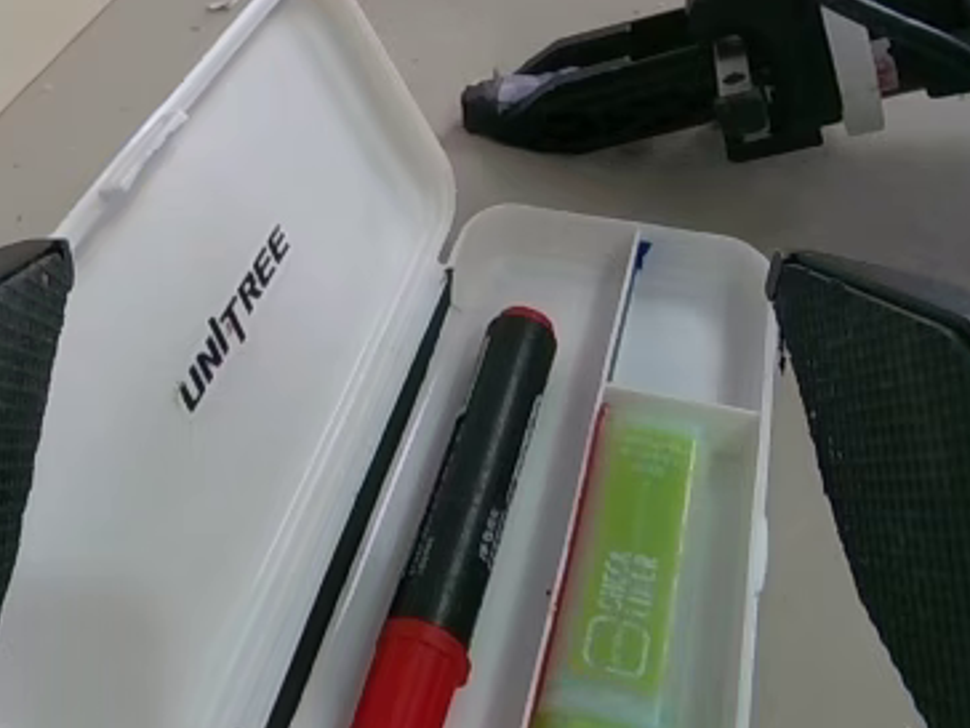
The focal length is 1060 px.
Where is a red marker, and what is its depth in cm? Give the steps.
Pixel: (446, 569)
Edges: (413, 548), (489, 573)
Apparent size = √((489 − 413)² + (573 − 548)²) = 80 px
Real size ≈ 1.7 cm
Distance = focal length × real size ÷ apparent size = 1060 × 1.7 ÷ 80 = 22.5 cm
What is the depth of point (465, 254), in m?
0.313
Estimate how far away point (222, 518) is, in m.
0.218
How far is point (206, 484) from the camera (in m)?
0.216
